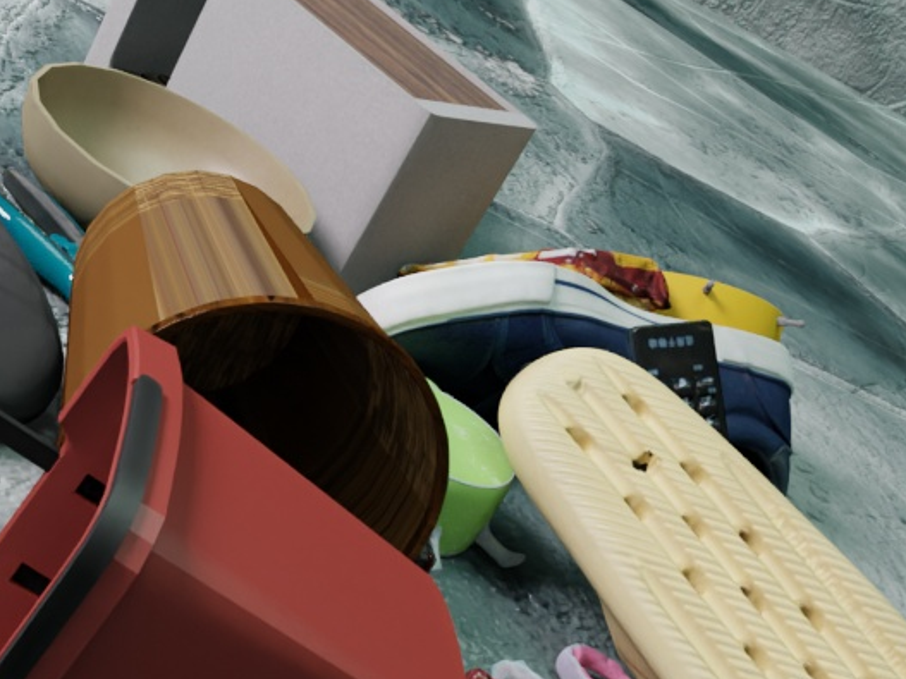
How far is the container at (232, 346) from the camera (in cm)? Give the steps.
Edges: (73, 271), (447, 442)
True size ≈ 15.3 cm
Size in the image = √((447 − 73)² + (442 − 271)²) = 411 px
Focal length ≈ 1580 px
Distance from the camera = focal length × true size / size in the image = 1580 × 15.3 / 411 = 58.8 cm
